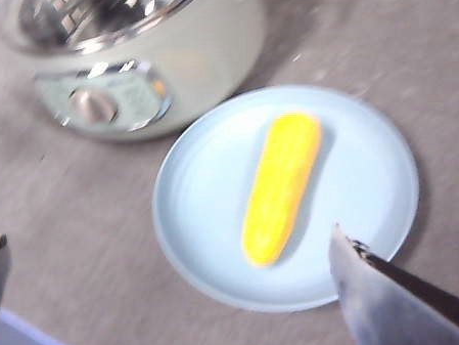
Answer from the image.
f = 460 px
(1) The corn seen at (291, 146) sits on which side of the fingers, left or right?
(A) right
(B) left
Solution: (A)
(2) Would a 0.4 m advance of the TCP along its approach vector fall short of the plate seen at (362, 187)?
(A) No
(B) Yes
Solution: (A)
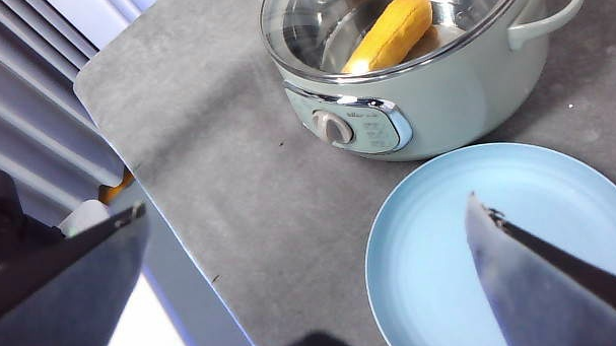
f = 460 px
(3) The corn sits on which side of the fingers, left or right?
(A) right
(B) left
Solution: (A)
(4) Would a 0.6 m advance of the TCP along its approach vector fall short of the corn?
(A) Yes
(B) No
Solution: (B)
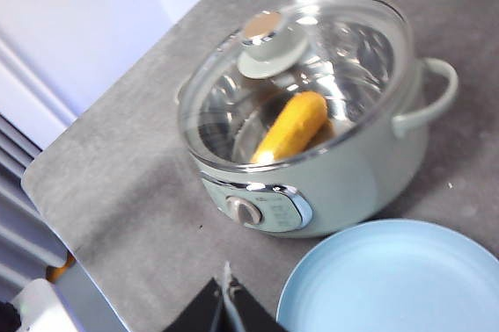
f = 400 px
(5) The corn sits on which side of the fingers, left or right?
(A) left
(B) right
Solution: (B)
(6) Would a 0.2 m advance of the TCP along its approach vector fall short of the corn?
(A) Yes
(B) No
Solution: (A)
